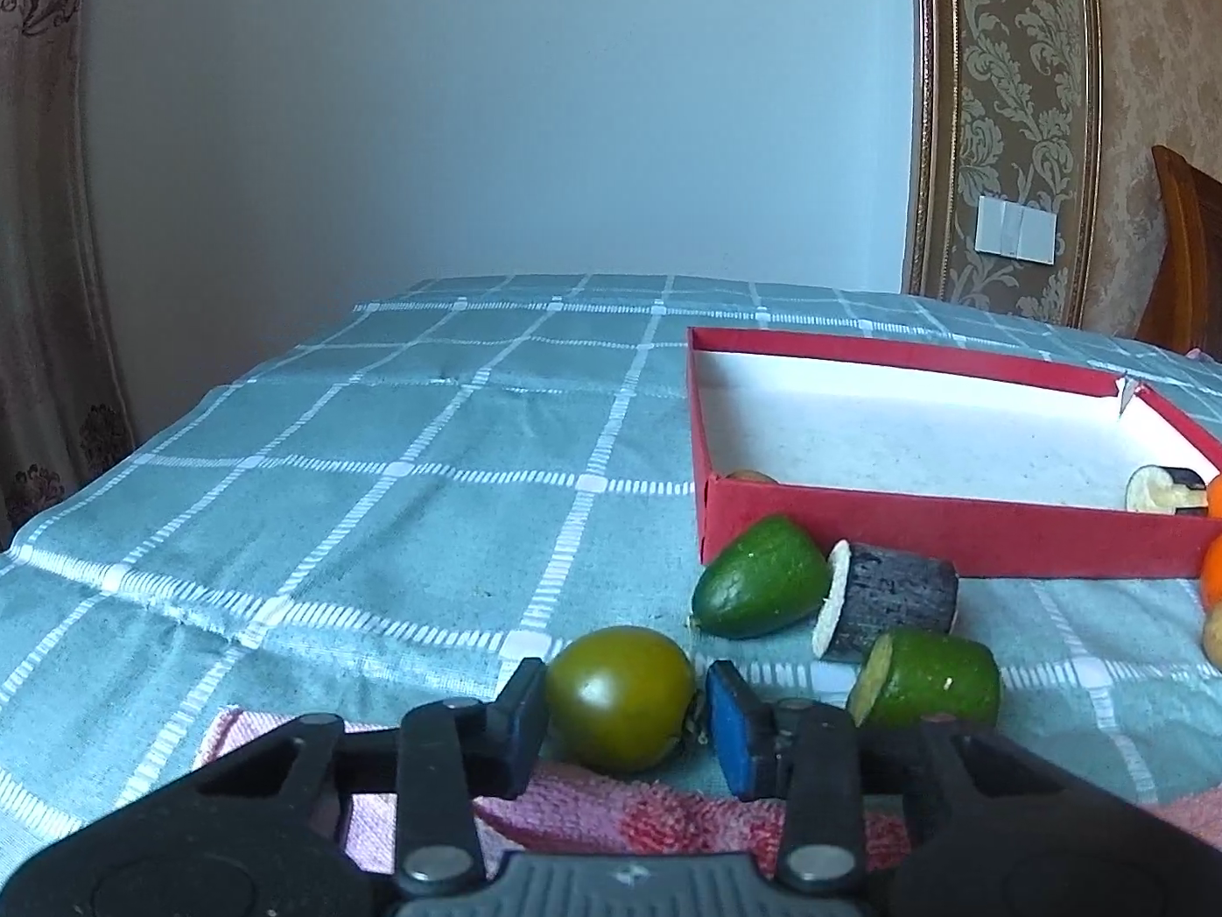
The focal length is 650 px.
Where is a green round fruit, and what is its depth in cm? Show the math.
Pixel: (622, 687)
Edge pixels: (620, 626), (620, 772)
Apparent span = 772 - 626 = 146 px
Real span ≈ 3.2 cm
Depth = focal length * real span / apparent span = 650 * 3.2 / 146 = 14.2 cm
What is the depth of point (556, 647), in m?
0.184
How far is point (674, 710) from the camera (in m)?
0.133
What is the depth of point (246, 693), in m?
0.161
